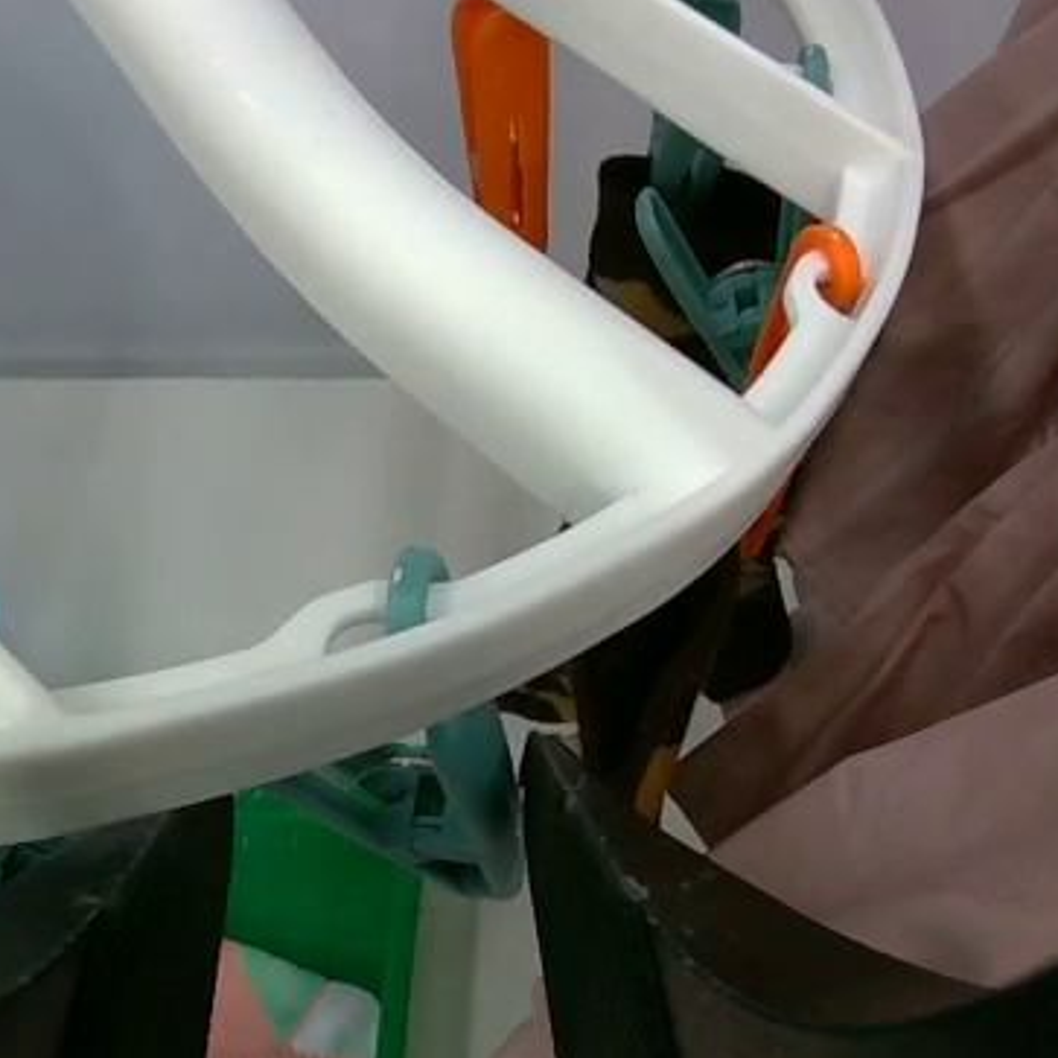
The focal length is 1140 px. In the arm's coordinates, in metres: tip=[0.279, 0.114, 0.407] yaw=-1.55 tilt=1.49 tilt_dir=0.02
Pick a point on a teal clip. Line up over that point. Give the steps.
Teal clip: at (432, 805)
Going straight down, the gripper lands at: (371, 767)
Offset right in the image ≈ 0.008 m
Offset up in the image ≈ -0.004 m
Image right, in the arm's axes = (cos(yaw), sin(yaw)) = (cos(-1.55), sin(-1.55)) = (0.021, -1.000)
Image up, in the arm's axes = (-sin(yaw), cos(yaw)) = (1.000, 0.021)
Move = offset right × image right + offset up × image up = 0.008 × (0.021, -1.000) + (-0.004) × (1.000, 0.021) = (-0.004, -0.008) m
Target = tip + move = (0.279, 0.114) + (-0.004, -0.008) = (0.275, 0.106) m
Distance to move = √((-0.004)² + (-0.008)²) = 0.009 m
Lined up already (within 0.02 m)? 0.009 < 0.02, so yes
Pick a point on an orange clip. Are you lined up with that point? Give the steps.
Orange clip: at (840, 284)
Going straight down, the gripper lands at: (371, 767)
Offset right in the image ≈ 0.067 m
Offset up in the image ≈ 0.053 m
Image right, in the arm's axes = (cos(yaw), sin(yaw)) = (cos(-1.55), sin(-1.55)) = (0.021, -1.000)
Image up, in the arm's axes = (-sin(yaw), cos(yaw)) = (1.000, 0.021)
Move = offset right × image right + offset up × image up = 0.067 × (0.021, -1.000) + 0.053 × (1.000, 0.021) = (0.054, -0.066) m
Target = tip + move = (0.279, 0.114) + (0.054, -0.066) = (0.333, 0.048) m
Distance to move = √(0.054² + (-0.066)²) = 0.085 m
Lined up (within 0.02 m)? 0.085 ≥ 0.02, so no
